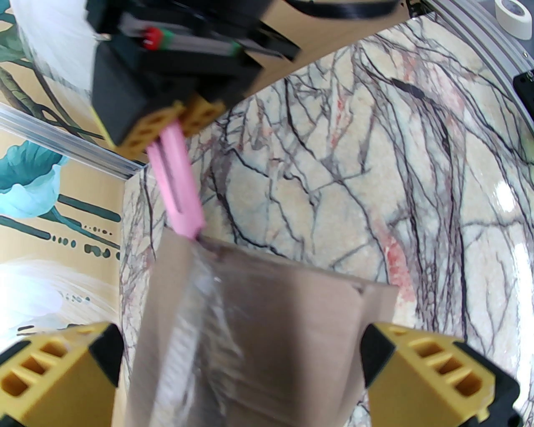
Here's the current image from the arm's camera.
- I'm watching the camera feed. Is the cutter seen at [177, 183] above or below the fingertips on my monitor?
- above
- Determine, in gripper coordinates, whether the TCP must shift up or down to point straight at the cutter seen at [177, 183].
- up
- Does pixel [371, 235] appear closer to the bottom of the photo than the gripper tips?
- no
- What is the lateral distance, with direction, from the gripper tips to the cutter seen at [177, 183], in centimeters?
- left 2.5 cm
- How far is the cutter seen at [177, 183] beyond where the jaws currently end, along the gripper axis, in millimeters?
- 69 mm
